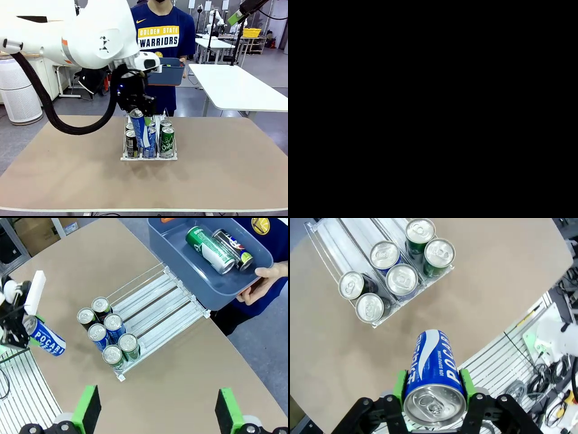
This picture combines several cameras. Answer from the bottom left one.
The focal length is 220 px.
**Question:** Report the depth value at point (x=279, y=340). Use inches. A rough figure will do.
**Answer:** 64

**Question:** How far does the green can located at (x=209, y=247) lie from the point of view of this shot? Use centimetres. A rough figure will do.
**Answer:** 50

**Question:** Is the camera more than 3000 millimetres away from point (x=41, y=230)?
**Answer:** no

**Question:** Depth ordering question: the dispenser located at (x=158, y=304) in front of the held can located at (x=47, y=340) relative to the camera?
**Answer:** no

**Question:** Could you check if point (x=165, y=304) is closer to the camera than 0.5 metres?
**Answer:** no

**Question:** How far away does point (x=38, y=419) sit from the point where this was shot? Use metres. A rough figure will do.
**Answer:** 0.76

